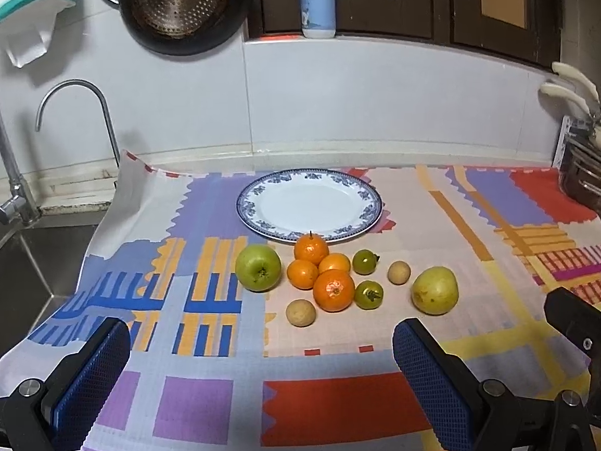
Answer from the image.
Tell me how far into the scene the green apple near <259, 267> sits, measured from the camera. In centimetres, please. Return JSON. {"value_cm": 32.4}
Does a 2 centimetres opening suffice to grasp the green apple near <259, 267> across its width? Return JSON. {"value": false}
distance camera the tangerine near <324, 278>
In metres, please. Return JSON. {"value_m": 0.303}
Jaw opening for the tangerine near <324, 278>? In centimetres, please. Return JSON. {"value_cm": 4.0}
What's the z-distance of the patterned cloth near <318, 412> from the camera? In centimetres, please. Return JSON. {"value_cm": 22.0}
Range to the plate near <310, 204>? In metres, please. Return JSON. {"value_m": 0.486}
